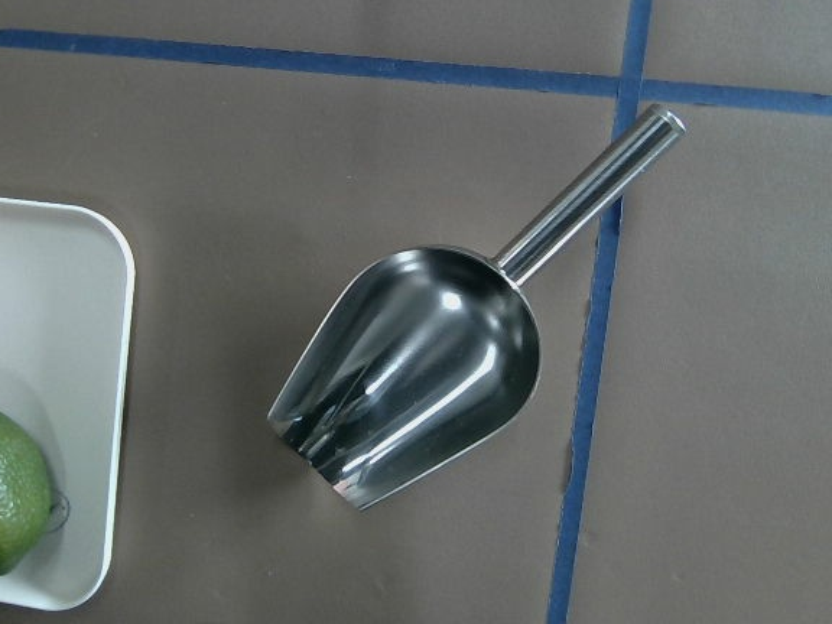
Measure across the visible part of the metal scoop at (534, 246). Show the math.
Actual span ≈ 23.4 cm
Endpoints: (315, 467), (669, 112)
Span in the image = √((669 − 315)² + (467 − 112)²) = 501 px
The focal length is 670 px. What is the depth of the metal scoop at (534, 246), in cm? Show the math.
Depth = focal length × actual span / span in the image = 670 × 23.4 / 501 = 31.3 cm
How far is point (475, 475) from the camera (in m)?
0.350
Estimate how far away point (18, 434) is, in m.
0.348
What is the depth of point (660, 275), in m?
0.332
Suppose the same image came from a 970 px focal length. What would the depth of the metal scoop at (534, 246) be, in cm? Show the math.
Depth = focal length × actual span / span in the image = 970 × 23.4 / 501 = 45.3 cm
